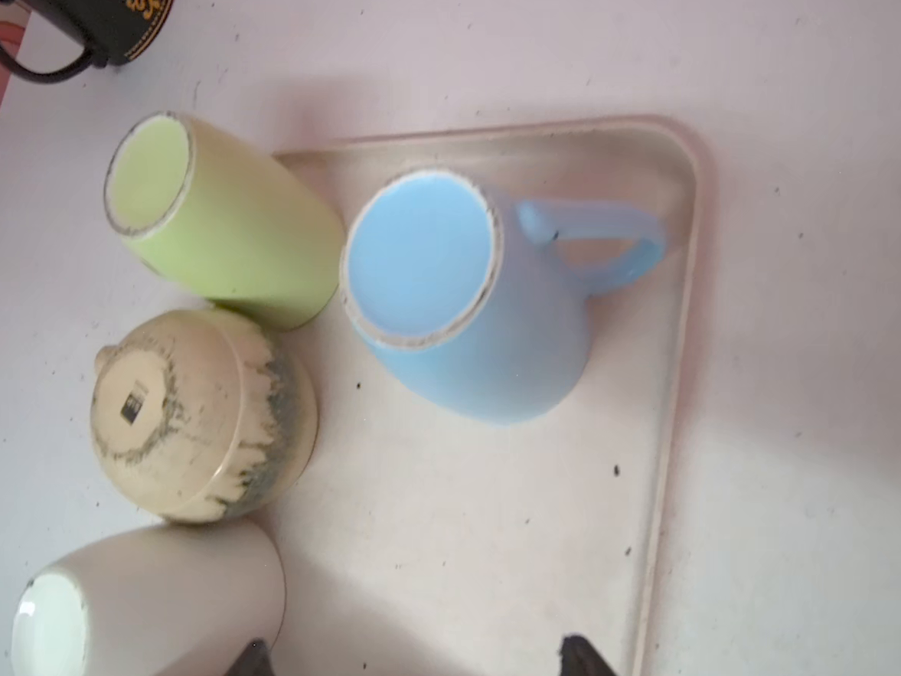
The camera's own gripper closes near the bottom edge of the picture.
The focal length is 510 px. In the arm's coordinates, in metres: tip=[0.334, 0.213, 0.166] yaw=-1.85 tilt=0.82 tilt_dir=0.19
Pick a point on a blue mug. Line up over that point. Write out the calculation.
Blue mug: pixel (464, 295)
Where the gripper would land: (550, 573)
Offset right in the picture: about 0.000 m
Offset up in the picture: about 0.084 m
Picture right, in the arm's axes = (cos(yaw), sin(yaw)) = (cos(-1.85), sin(-1.85)) = (-0.276, -0.961)
Picture up, in the arm's axes = (-sin(yaw), cos(yaw)) = (0.961, -0.276)
Move = offset right * picture right + offset up * picture up = 0.000 * (-0.276, -0.961) + 0.084 * (0.961, -0.276) = (0.081, -0.023) m
Target = tip + move = (0.334, 0.213) + (0.081, -0.023) = (0.415, 0.190) m
Distance to move = sqrt(0.081^2 + (-0.023)^2) = 0.084 m
Already lined up (within 0.02 m)? 0.084 >= 0.02, so no
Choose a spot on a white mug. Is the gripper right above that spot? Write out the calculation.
White mug: pixel (142, 614)
Where the gripper would land: (550, 573)
Offset right in the picture: about -0.154 m
Offset up in the picture: about -0.013 m
Picture right, in the arm's axes = (cos(yaw), sin(yaw)) = (cos(-1.85), sin(-1.85)) = (-0.276, -0.961)
Picture up, in the arm's axes = (-sin(yaw), cos(yaw)) = (0.961, -0.276)
Move = offset right * picture right + offset up * picture up = -0.154 * (-0.276, -0.961) + (-0.013) * (0.961, -0.276) = (0.030, 0.152) m
Target = tip + move = (0.334, 0.213) + (0.030, 0.152) = (0.364, 0.365) m
Distance to move = sqrt(0.030^2 + 0.152^2) = 0.155 m
Lined up (within 0.02 m)? 0.155 >= 0.02, so no
